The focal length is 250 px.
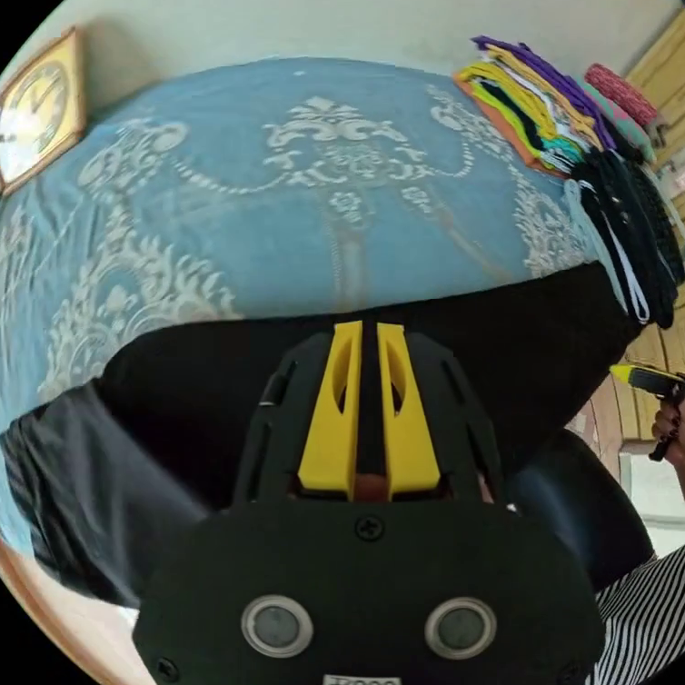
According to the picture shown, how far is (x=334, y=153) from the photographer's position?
507 millimetres

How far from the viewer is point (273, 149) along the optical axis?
1.590ft

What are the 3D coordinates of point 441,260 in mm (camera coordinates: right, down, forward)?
(199, -166, 473)

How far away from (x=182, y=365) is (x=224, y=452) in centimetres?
13.6

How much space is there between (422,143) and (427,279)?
0.457 metres

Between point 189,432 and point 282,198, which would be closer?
point 189,432

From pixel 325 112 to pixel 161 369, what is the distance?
0.742 m

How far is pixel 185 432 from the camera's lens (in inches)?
12.09

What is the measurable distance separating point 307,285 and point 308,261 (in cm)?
4.8

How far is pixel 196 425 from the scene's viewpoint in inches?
12.36

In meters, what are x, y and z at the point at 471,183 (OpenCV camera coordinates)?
(0.343, -0.435, 0.554)

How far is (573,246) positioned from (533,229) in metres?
0.211

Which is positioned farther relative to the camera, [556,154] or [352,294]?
[556,154]

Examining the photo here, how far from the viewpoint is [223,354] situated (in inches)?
13.57

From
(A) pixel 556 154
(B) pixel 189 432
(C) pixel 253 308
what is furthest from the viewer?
(A) pixel 556 154

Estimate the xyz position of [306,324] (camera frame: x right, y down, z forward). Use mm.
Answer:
(-53, -26, 373)

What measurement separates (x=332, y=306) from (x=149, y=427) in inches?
13.36

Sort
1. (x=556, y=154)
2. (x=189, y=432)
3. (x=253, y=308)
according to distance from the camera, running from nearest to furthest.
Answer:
1. (x=189, y=432)
2. (x=253, y=308)
3. (x=556, y=154)

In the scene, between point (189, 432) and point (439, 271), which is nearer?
point (189, 432)

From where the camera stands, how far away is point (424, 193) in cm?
51.4

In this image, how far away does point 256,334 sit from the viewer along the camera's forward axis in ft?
1.180

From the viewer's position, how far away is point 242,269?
415mm

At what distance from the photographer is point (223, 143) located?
1.544 feet
